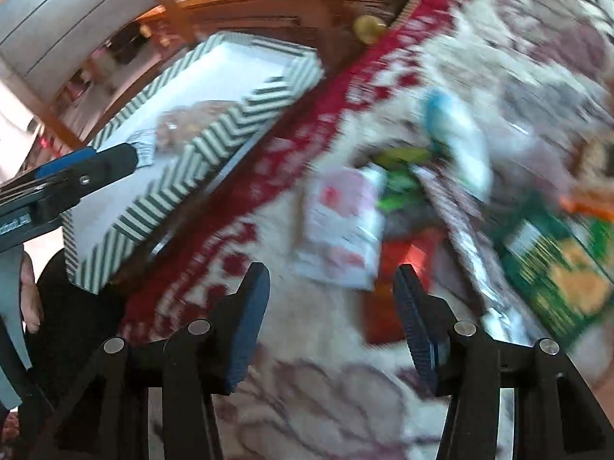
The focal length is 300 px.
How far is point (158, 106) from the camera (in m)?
0.36
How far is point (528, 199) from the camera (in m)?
0.15
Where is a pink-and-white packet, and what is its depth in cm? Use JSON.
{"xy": [341, 223], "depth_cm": 17.9}
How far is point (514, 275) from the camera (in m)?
0.15
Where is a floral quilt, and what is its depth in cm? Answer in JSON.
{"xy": [504, 29], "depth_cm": 30.1}
